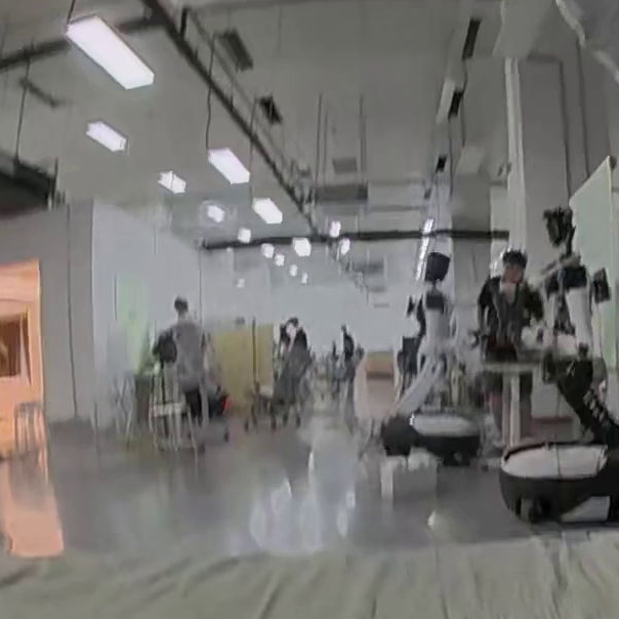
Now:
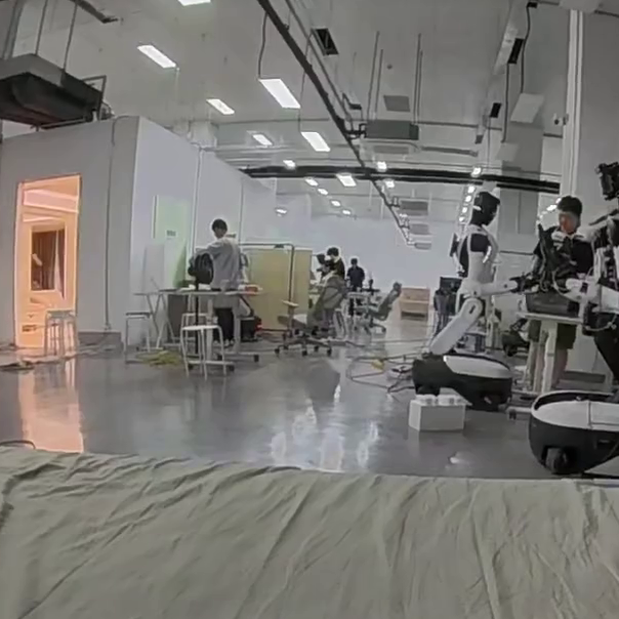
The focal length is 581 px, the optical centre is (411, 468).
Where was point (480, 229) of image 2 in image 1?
[434, 286]
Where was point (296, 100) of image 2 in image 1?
[246, 171]
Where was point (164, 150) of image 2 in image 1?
[120, 231]
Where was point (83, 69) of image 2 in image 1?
[35, 154]
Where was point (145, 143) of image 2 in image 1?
[100, 226]
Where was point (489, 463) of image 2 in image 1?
[463, 522]
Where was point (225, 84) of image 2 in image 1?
[175, 161]
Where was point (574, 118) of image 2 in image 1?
[517, 165]
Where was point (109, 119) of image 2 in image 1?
[63, 204]
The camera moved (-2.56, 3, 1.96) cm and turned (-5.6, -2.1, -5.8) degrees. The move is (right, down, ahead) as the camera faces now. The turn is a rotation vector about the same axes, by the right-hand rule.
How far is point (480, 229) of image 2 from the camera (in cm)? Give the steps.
In image 1: (434, 286)
Lens distortion: too large to triangulate
Depth by eye: about 381.9 cm
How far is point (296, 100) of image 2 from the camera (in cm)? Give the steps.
In image 1: (246, 171)
Lens distortion: too large to triangulate
Depth by eye: about 662.2 cm
